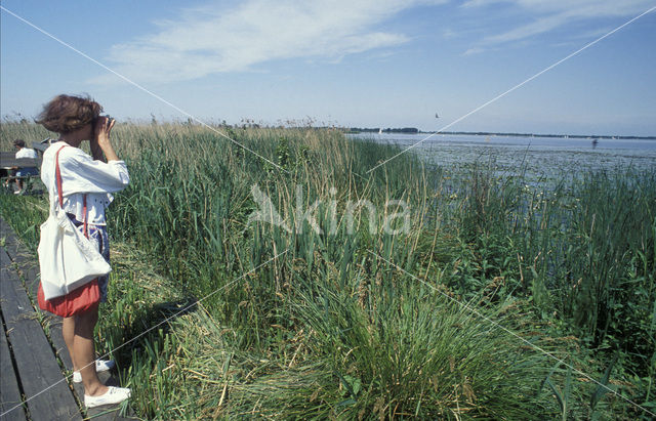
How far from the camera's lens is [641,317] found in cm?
258

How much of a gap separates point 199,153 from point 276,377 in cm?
480

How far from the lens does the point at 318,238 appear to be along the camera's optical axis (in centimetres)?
270

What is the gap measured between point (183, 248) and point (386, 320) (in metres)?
2.27

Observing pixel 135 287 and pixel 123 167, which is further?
pixel 135 287

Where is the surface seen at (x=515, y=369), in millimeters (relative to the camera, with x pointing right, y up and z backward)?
(826, -702, -1769)

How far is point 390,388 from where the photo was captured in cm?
169

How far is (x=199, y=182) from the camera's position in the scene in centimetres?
427

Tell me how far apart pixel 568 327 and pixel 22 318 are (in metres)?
3.75

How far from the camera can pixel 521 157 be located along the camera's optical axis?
45.7 ft

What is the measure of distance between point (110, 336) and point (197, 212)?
1527 millimetres

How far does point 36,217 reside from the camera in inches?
198

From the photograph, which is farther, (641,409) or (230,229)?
(230,229)

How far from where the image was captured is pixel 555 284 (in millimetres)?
3096

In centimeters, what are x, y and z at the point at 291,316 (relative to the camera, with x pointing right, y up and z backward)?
(-22, -64, -245)

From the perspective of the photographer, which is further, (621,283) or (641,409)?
(621,283)

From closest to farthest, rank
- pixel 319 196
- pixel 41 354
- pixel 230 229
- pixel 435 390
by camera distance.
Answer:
pixel 435 390 < pixel 41 354 < pixel 319 196 < pixel 230 229

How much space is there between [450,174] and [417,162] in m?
0.68

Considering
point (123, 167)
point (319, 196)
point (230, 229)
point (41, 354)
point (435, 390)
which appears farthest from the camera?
point (230, 229)

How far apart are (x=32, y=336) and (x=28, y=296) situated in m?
0.76

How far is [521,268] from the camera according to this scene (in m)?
3.12

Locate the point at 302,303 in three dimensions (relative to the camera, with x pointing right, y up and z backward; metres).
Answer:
(-0.16, -0.58, -2.49)

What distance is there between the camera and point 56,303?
1832mm
